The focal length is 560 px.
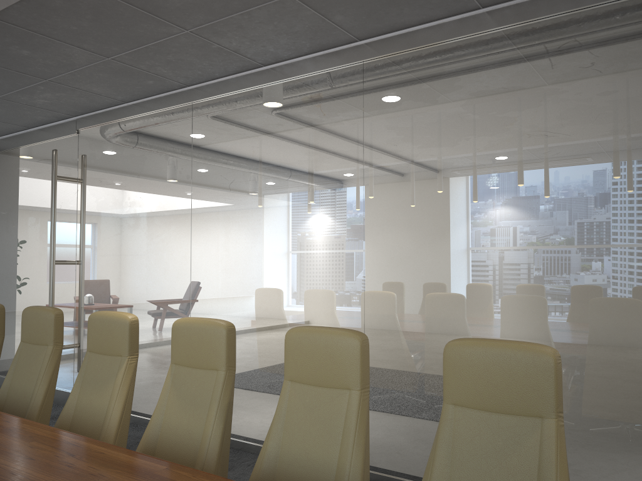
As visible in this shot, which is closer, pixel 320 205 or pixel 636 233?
pixel 636 233

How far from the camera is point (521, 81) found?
380cm

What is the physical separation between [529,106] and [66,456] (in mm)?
3386

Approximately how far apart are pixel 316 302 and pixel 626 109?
104 inches

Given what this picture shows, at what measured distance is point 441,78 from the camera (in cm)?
413

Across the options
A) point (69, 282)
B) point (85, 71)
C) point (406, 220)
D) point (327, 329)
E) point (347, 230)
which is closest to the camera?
point (327, 329)

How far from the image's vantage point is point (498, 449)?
2.01 m

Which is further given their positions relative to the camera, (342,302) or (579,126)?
(342,302)

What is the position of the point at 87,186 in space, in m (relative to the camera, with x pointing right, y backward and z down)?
(-2.78, -6.63, -0.64)

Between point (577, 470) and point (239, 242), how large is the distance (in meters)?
3.26

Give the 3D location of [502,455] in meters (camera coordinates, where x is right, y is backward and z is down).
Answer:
(0.65, -2.00, 0.77)

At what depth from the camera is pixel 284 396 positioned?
8.49 feet

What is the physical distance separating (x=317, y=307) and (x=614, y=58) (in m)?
2.80

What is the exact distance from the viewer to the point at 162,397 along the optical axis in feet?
9.89

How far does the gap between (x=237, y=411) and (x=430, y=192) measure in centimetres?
269

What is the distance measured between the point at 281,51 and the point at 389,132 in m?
1.20

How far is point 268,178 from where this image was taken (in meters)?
5.04

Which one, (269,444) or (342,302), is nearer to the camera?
(269,444)

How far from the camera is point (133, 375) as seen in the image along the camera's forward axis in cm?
330

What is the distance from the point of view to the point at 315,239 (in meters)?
4.72

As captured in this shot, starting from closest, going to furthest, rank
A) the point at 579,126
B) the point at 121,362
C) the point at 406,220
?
the point at 121,362 → the point at 579,126 → the point at 406,220

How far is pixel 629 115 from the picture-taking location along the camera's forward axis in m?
3.42

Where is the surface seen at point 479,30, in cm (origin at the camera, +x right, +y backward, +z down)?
(113, -395, -149)
